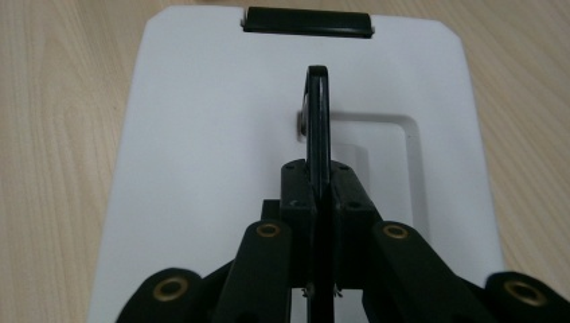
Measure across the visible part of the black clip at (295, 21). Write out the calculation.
Physical span ~ 7.0 cm
Edges: (242, 19), (372, 25)
Span in pixels = sqrt((372 - 242)**2 + (25 - 19)**2) = 130 px
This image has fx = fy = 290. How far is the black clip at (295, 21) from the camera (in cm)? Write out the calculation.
Distance from the camera = focal length * physical span / span in pixels = 290 * 7.0 / 130 = 15.6 cm
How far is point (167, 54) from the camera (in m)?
0.150
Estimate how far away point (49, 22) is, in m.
0.183
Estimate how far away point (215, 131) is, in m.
0.139
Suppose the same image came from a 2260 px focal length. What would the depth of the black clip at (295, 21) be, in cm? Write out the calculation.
Distance from the camera = focal length * physical span / span in pixels = 2260 * 7.0 / 130 = 121.7 cm
